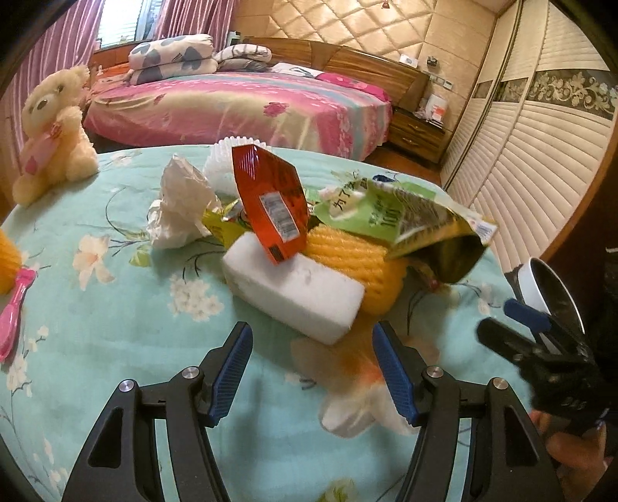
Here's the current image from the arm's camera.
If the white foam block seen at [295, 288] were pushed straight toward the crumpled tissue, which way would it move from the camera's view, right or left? left
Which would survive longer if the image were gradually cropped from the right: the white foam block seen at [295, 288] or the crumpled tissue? the crumpled tissue
